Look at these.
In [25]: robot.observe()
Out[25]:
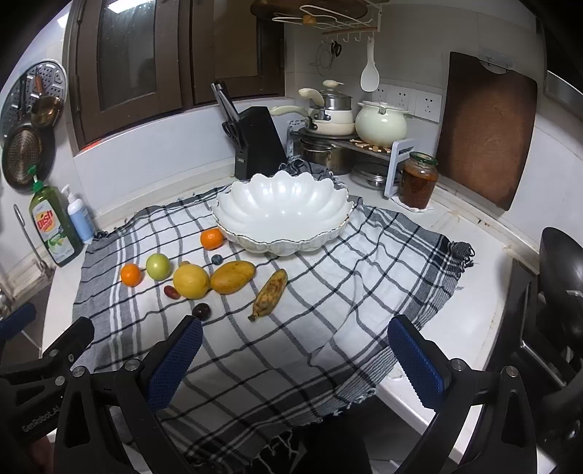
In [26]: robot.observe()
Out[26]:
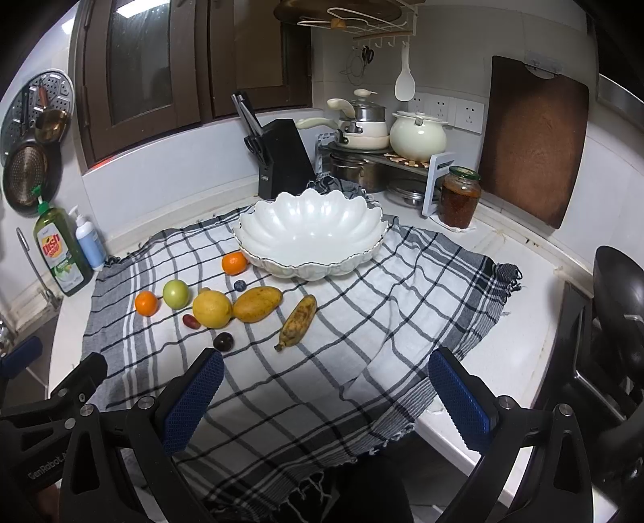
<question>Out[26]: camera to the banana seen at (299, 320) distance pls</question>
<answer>32.4 centimeters</answer>
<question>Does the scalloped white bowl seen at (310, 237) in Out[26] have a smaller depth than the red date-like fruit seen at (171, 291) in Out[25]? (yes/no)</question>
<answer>No</answer>
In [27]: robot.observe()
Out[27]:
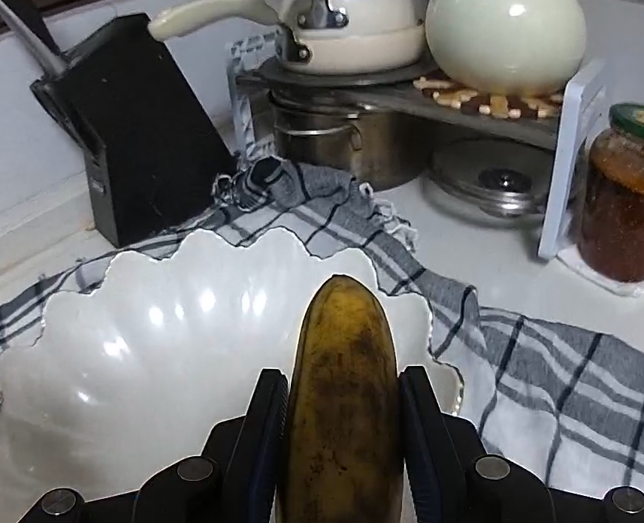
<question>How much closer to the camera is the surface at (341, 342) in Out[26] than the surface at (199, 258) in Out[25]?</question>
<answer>8.7 centimeters</answer>
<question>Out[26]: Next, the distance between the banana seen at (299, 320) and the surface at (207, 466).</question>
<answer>22.4 centimeters</answer>
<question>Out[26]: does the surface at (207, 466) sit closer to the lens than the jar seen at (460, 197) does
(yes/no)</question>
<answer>Yes</answer>
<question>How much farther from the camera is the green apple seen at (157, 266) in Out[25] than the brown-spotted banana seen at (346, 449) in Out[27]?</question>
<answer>25.0 centimeters</answer>
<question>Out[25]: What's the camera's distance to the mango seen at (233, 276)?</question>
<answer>33.3 centimeters</answer>
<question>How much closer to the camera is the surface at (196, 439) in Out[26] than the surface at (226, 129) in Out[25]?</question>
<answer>37.8 centimeters</answer>
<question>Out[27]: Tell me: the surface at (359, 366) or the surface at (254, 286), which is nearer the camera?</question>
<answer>The surface at (359, 366)</answer>
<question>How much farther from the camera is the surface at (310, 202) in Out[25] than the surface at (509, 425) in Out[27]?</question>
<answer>26.6 centimeters</answer>
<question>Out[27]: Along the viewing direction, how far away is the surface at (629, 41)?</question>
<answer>36.7 centimeters</answer>
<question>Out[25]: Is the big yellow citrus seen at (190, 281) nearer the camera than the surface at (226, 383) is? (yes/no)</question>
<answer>No</answer>
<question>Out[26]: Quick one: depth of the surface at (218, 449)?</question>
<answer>20.9 centimeters</answer>
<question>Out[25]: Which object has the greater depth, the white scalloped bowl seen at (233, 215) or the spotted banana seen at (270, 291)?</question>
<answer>The white scalloped bowl</answer>
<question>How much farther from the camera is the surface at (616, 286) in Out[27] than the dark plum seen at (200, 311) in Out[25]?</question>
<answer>5.5 centimeters</answer>
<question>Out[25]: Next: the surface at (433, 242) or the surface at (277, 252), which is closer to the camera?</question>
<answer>The surface at (277, 252)</answer>
